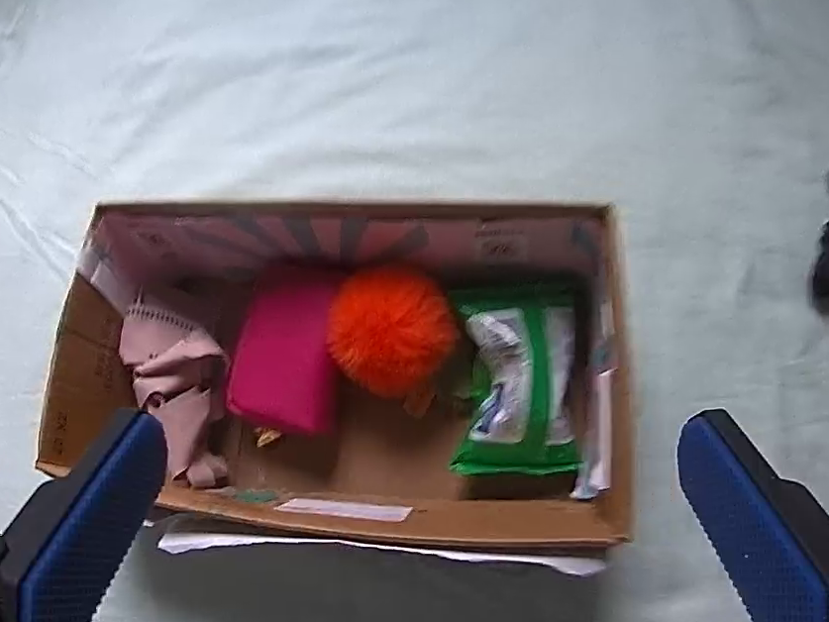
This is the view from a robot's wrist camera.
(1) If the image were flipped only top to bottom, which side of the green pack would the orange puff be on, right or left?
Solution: Left.
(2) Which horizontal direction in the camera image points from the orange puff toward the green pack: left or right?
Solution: Right.
